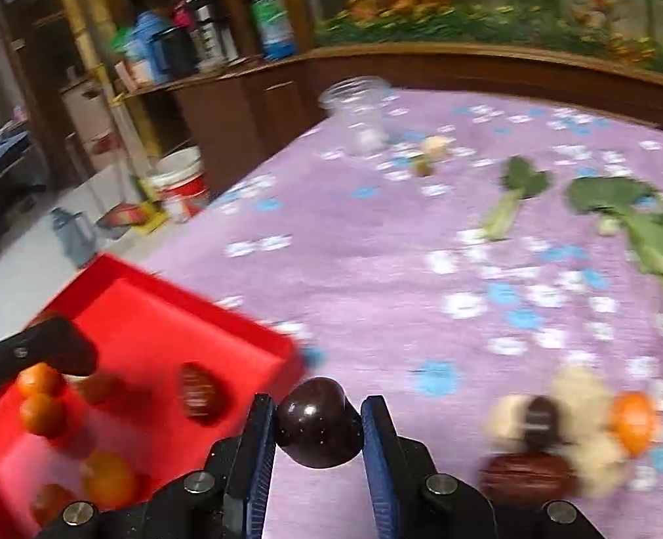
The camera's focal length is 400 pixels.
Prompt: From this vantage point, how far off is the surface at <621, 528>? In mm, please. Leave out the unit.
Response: 135

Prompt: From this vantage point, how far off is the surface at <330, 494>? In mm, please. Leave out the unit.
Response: 191

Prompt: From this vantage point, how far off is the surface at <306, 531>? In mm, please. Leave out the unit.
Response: 176

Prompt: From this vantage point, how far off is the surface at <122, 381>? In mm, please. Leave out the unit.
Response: 265

